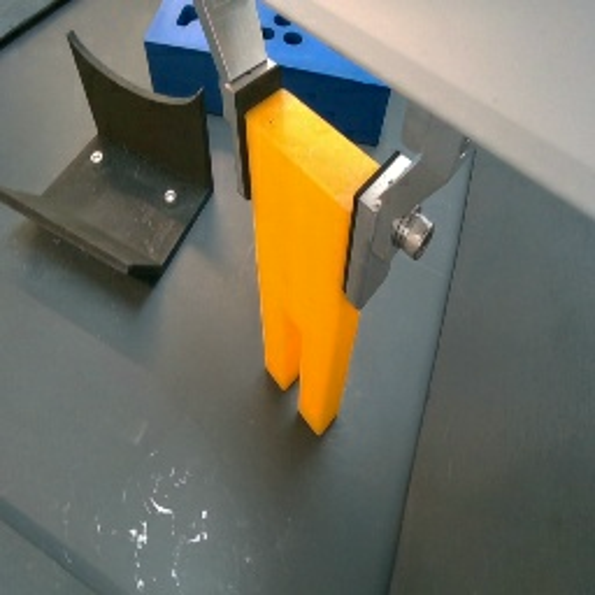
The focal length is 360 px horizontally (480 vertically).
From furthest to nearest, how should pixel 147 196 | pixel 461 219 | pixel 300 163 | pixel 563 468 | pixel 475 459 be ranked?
pixel 461 219
pixel 147 196
pixel 475 459
pixel 563 468
pixel 300 163

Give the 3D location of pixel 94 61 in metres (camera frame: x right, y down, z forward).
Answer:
(-0.156, -0.140, 0.285)

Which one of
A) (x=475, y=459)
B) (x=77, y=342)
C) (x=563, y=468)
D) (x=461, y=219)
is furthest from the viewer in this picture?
(x=461, y=219)

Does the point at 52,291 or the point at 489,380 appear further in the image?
the point at 52,291

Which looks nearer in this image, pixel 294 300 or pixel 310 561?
pixel 294 300

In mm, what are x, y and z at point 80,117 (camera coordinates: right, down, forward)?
(-205, -132, 349)

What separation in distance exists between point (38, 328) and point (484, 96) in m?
0.288

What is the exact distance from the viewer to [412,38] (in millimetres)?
70

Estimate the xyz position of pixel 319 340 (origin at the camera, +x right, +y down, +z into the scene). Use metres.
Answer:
(0.014, 0.016, 0.178)

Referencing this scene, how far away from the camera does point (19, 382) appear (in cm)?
23.7

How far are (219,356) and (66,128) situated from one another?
0.239 meters

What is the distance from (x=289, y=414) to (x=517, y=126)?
0.654 feet

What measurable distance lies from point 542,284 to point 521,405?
0.223 feet

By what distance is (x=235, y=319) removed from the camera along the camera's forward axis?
0.878 ft

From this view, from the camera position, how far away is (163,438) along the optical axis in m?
0.228

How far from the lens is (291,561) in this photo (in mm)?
204

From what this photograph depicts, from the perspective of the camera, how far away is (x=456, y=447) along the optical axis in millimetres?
210

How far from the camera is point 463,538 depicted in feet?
0.597

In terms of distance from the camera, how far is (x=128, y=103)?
291mm

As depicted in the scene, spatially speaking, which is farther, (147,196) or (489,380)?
(147,196)

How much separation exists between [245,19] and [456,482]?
0.654ft

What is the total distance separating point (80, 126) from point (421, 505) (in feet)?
1.230

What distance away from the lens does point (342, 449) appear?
233 millimetres
